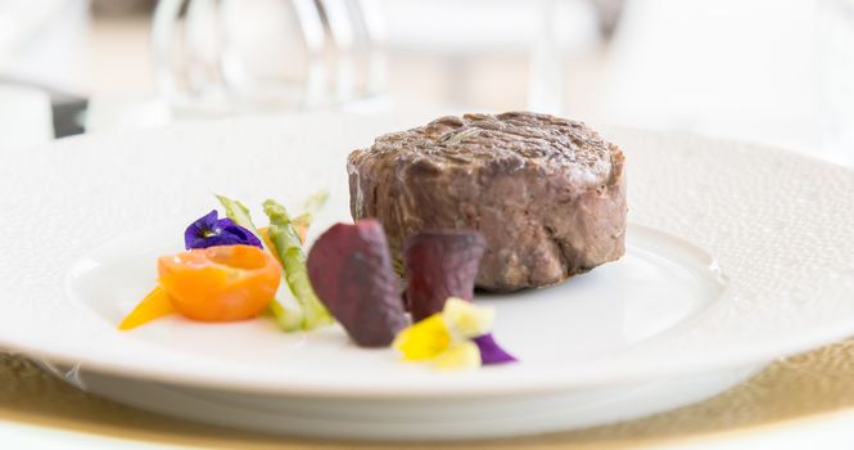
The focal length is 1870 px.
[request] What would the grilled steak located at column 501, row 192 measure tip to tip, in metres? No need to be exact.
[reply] 0.08 m end to end.
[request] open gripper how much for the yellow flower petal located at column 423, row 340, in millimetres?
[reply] Somewhere near 13 mm.
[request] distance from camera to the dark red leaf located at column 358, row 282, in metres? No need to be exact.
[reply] It's 0.48 m away.
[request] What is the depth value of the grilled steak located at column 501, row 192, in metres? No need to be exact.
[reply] Looks like 0.53 m.
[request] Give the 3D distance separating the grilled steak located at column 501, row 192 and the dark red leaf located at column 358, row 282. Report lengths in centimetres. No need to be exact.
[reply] About 7 cm apart.
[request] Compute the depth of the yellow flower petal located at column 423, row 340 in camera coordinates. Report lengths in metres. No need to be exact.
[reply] Close to 0.47 m.
